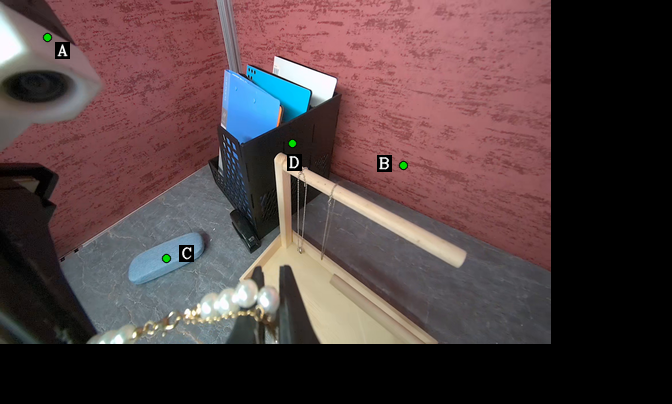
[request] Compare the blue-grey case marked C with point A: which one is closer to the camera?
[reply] Point A
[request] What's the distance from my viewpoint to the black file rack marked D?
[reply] Approx. 14.8 inches
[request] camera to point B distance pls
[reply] Approx. 19.0 inches
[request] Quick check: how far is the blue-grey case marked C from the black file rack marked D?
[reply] Approx. 14.2 inches
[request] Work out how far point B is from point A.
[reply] Approx. 23.0 inches
